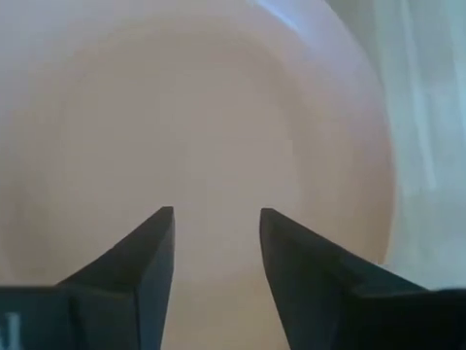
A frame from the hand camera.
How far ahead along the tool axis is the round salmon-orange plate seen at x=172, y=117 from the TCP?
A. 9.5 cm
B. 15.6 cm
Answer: A
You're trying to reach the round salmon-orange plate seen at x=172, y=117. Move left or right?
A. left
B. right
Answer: A
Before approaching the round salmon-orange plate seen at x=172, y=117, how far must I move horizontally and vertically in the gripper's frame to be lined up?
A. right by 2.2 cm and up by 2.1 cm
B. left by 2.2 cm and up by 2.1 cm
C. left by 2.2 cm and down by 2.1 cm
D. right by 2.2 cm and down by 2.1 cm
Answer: B
